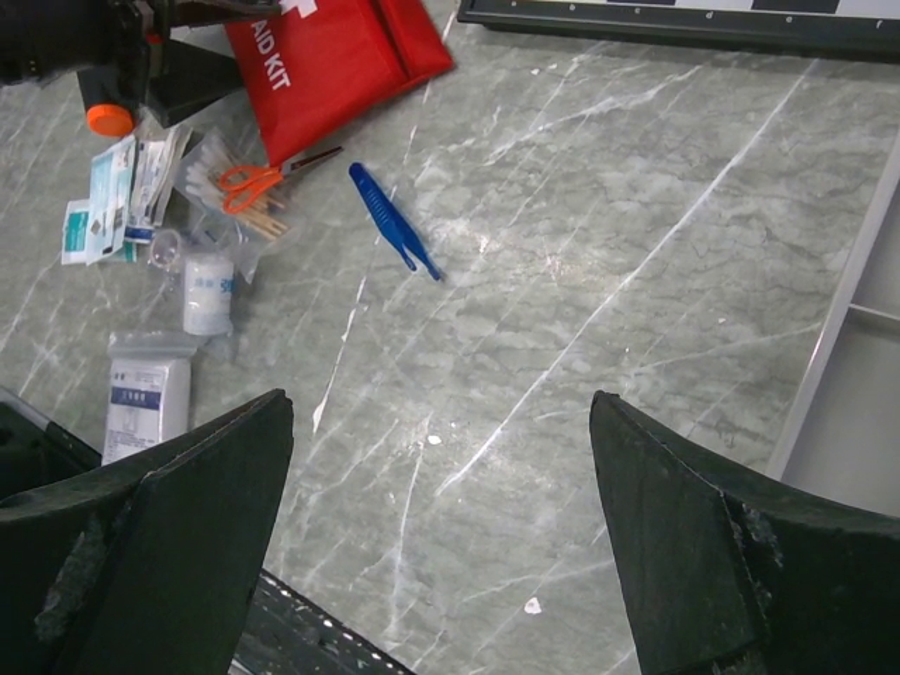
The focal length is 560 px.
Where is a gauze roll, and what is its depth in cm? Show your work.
Position in the image: (207, 293)
Opposite edges: (208, 249), (208, 336)
Apparent size = 336 − 249 = 87 px
Physical size ≈ 6.1 cm
Depth = focal length × physical size / apparent size = 560 × 6.1 / 87 = 39.3 cm
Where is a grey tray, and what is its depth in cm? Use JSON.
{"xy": [844, 380], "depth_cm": 24.9}
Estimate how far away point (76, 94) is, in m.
0.51
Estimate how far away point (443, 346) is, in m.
0.34
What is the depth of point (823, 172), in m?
0.26
